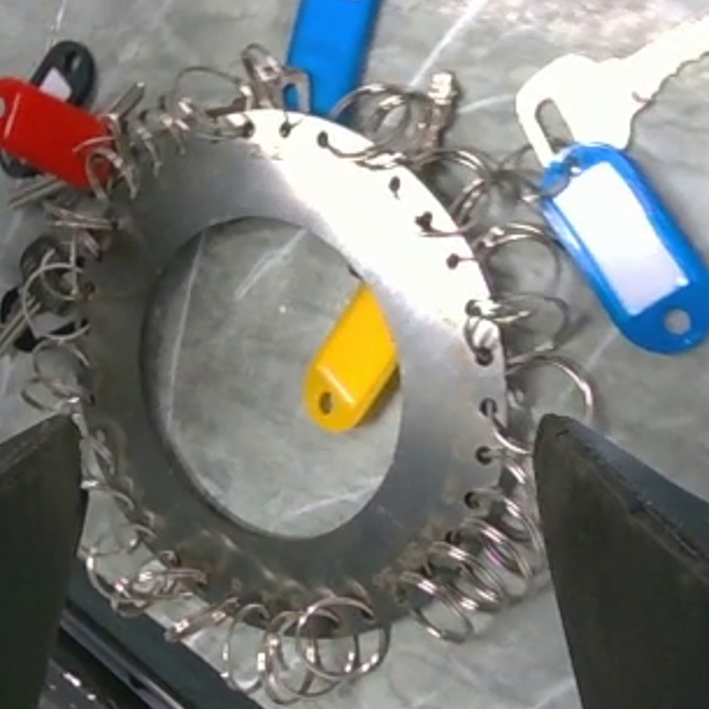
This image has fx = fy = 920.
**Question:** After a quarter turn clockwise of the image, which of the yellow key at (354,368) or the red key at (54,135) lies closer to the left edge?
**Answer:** The yellow key.

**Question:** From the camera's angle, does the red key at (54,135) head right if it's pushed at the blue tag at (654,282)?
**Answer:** Yes.

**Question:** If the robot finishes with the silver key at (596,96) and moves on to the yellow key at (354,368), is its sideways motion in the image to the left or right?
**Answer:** Left.

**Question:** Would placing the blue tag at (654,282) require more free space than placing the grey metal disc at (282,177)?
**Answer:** No.

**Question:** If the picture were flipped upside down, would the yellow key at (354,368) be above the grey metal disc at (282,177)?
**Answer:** Yes.

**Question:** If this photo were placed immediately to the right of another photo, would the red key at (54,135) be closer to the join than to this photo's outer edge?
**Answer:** Yes.

